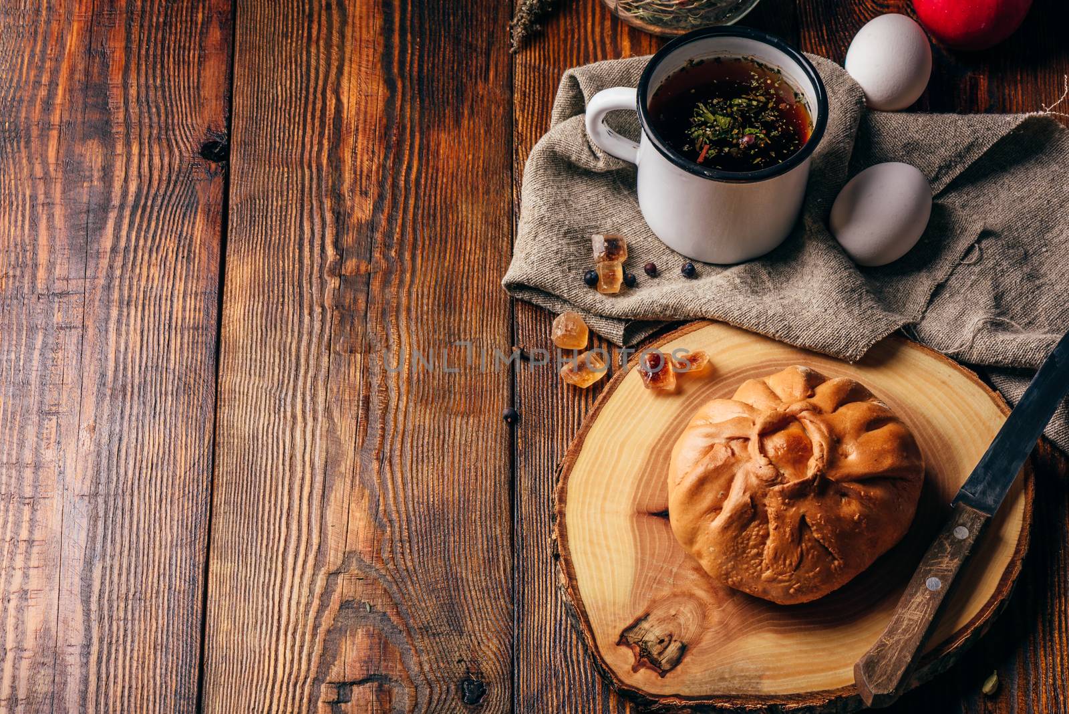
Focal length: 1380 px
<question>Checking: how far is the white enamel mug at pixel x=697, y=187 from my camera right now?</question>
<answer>The distance between the lens and the white enamel mug at pixel x=697, y=187 is 25.4 inches.</answer>
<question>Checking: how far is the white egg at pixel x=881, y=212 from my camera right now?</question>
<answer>The distance between the lens and the white egg at pixel x=881, y=212 is 26.5 inches.</answer>
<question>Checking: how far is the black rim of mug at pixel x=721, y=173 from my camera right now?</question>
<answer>The distance between the lens and the black rim of mug at pixel x=721, y=173 is 24.7 inches.</answer>
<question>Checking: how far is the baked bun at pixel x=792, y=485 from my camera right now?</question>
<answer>The distance between the lens and the baked bun at pixel x=792, y=485 is 23.8 inches.</answer>
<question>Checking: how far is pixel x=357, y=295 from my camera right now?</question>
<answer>The distance between the lens and pixel x=357, y=295 is 28.8 inches.</answer>
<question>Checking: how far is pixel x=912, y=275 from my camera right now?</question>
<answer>The distance between the lens and pixel x=912, y=275 is 27.4 inches.</answer>
